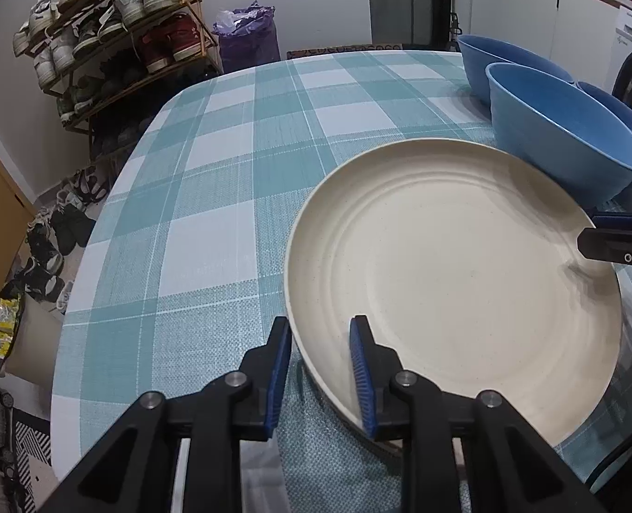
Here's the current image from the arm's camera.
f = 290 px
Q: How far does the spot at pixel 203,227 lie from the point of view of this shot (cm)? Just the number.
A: 20.9
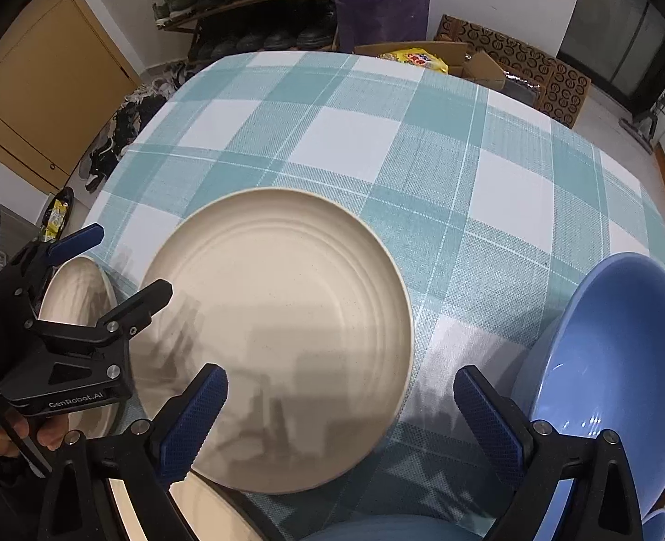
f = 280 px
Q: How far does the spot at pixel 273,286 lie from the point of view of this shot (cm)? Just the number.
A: 19.9
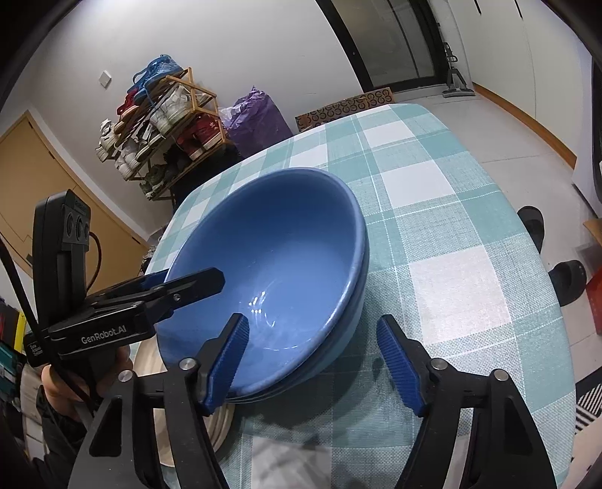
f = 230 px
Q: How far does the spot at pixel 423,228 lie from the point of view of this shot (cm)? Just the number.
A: 21.1
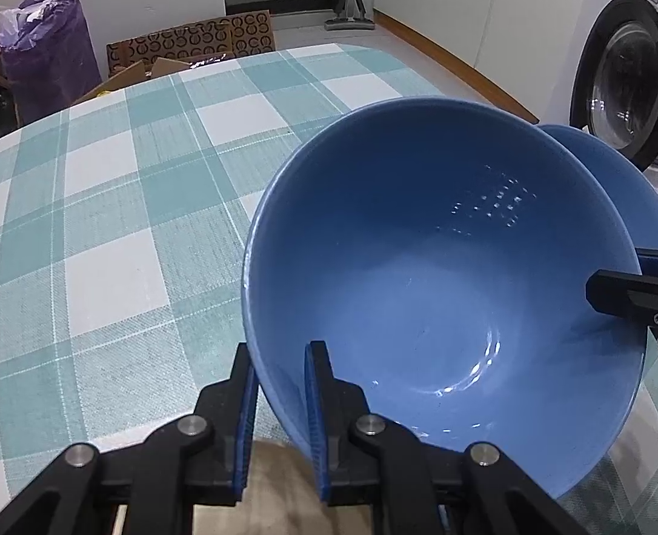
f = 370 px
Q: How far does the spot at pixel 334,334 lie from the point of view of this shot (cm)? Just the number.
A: 17.5
